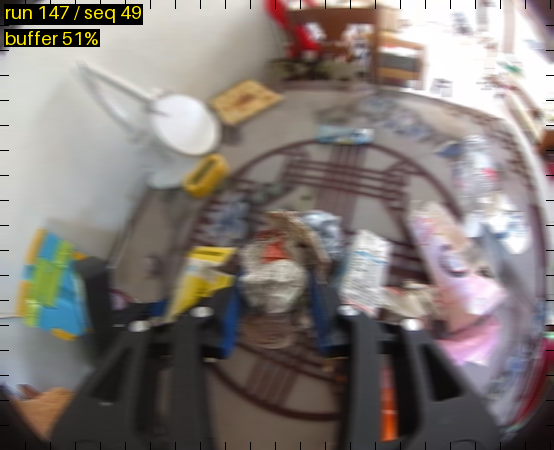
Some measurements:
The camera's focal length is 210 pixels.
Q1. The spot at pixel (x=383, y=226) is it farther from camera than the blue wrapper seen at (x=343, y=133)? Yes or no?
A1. no

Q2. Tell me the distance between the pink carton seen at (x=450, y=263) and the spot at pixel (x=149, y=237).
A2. roughly 48.1 centimeters

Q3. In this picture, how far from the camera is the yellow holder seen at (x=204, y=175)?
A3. roughly 36.8 centimeters

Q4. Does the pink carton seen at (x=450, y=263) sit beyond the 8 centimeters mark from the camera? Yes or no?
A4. yes

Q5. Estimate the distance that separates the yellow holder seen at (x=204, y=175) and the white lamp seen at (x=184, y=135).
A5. roughly 10.4 centimeters

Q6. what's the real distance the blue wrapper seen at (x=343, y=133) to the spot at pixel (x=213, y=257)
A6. roughly 28.5 centimeters

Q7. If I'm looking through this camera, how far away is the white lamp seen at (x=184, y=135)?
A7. roughly 37.8 centimeters

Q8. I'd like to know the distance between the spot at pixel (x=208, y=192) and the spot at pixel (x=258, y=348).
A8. roughly 27.5 centimeters

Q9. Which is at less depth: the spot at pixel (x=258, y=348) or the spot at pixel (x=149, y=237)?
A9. the spot at pixel (x=258, y=348)

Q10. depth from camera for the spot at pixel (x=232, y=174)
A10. roughly 38.5 centimeters

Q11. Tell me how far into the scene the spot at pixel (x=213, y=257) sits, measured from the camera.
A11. roughly 24.6 centimeters

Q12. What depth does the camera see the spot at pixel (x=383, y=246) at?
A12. roughly 19.3 centimeters

